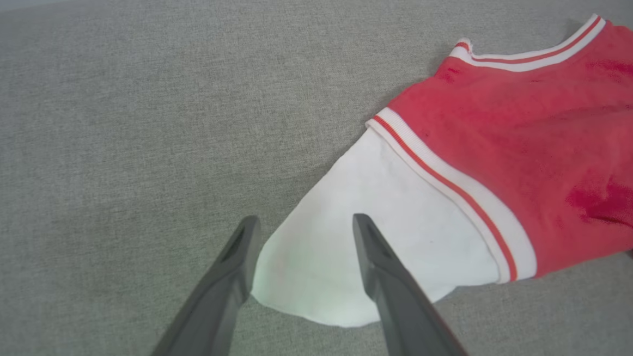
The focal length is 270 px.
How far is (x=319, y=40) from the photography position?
0.702 ft

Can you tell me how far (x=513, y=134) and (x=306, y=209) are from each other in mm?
153

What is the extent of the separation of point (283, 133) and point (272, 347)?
133 mm

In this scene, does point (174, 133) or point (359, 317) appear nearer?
point (359, 317)

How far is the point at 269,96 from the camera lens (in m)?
0.194

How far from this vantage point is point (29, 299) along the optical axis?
0.484 ft

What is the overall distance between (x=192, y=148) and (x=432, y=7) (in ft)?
0.770

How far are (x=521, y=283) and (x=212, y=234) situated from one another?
206mm

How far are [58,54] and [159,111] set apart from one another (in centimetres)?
9.7

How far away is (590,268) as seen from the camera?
189 millimetres

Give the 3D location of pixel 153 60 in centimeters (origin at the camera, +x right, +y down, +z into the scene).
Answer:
(-12.0, -8.7, 19.3)

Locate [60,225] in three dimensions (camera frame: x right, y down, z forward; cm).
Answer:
(-15.9, 3.0, 15.8)

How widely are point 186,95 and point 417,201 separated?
171 millimetres

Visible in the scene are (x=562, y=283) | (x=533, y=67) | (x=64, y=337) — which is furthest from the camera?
(x=533, y=67)

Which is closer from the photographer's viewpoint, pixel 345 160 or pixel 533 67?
pixel 345 160

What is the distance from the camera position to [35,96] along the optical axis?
0.177m

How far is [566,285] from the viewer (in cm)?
18.4

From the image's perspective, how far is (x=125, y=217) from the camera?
163mm

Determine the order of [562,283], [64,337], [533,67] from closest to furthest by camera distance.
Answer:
[64,337]
[562,283]
[533,67]

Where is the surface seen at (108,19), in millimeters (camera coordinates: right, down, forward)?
(-163, -124, 200)

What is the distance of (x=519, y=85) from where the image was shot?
21.9cm

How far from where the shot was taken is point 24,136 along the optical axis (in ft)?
0.556

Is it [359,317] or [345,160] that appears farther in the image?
[345,160]
